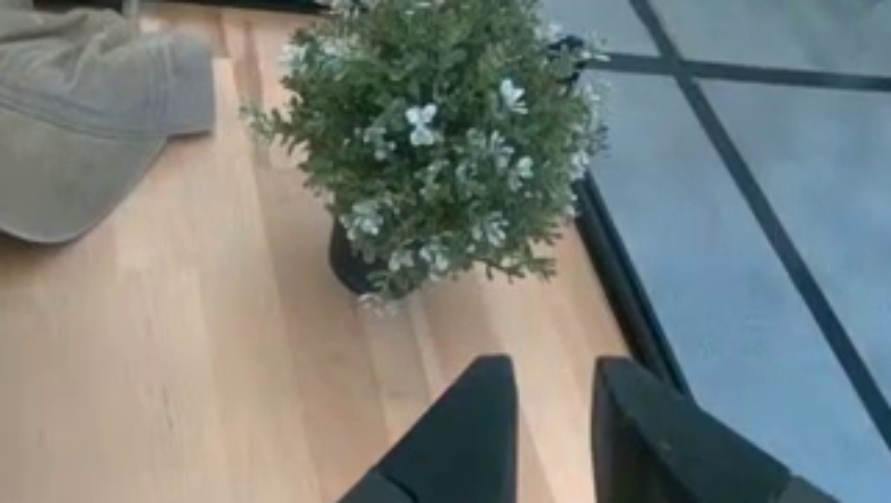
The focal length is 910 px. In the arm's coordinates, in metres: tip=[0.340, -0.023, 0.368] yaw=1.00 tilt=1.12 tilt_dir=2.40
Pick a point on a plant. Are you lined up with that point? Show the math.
Plant: pixel (437, 120)
Going straight down, the gripper lands: below the picture
Gap right in the picture ≈ 0.038 m
Gap up in the picture ≈ 0.293 m
Picture right, in the arm's axes = (cos(yaw), sin(yaw)) = (cos(1.00), sin(1.00)) = (0.540, 0.841)
Picture up, in the arm's axes = (-sin(yaw), cos(yaw)) = (-0.841, 0.540)
Move = gap right * picture right + gap up * picture up = 0.038 * (0.540, 0.841) + 0.293 * (-0.841, 0.540) = (-0.226, 0.190) m
Goal = tip + move = (0.340, -0.023) + (-0.226, 0.190) = (0.114, 0.167) m
Distance to move = sqrt((-0.226)^2 + 0.190^2) = 0.295 m
Lined up (within 0.02 m)? 0.295 >= 0.02, so no
